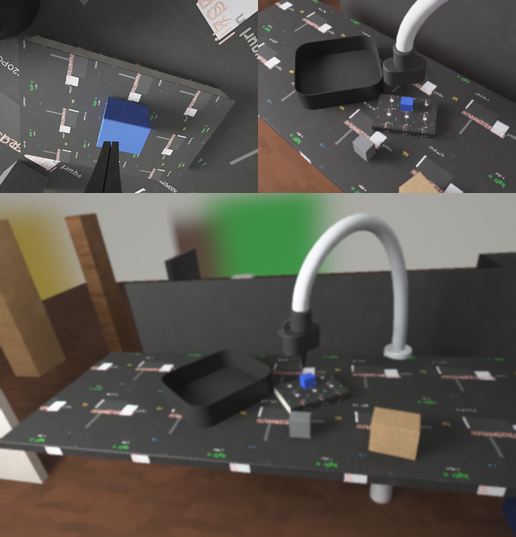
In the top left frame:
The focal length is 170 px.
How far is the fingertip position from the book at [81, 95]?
approx 6.3 centimetres

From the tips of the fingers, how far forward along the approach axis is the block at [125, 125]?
Something like 2.1 centimetres.

